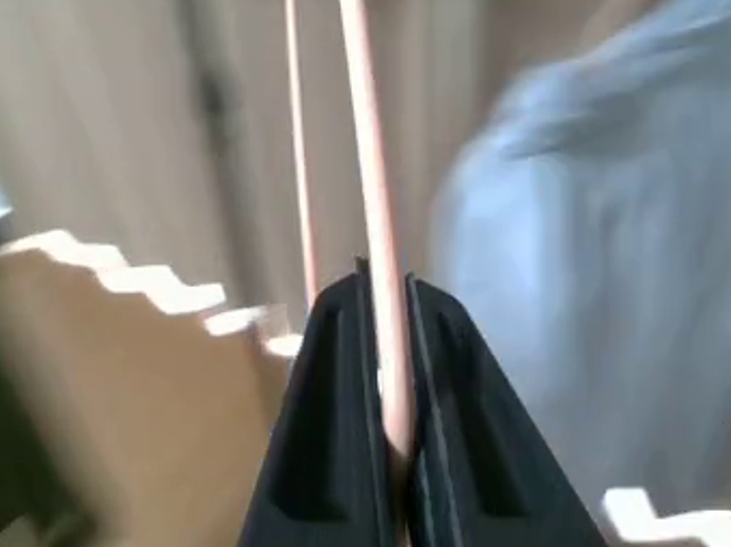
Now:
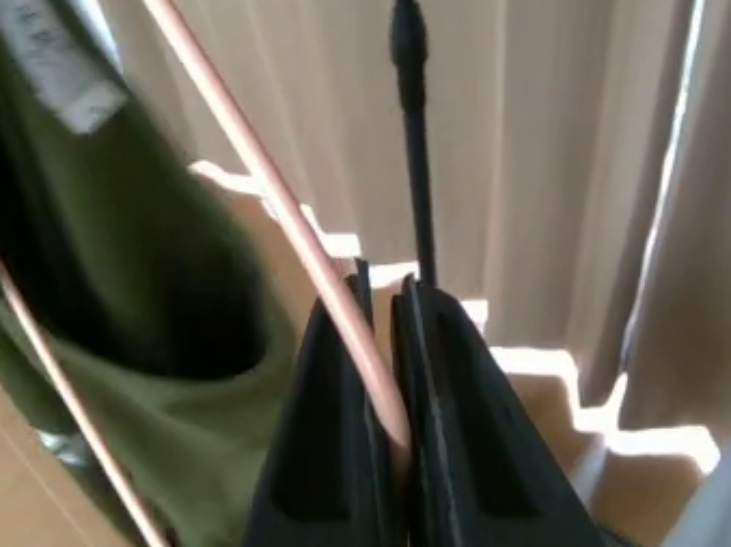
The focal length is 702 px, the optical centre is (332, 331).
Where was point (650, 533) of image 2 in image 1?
hidden
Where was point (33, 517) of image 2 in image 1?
out of view
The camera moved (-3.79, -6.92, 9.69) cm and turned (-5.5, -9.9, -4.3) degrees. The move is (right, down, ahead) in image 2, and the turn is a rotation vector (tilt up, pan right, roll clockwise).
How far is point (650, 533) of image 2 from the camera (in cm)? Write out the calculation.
Same point in image 1: hidden, so can't triangulate
Depth by eye ≈ 104.0 cm
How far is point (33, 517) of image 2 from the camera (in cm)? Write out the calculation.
Same point in image 1: out of view, so can't triangulate
Depth by eye ≈ 133.7 cm
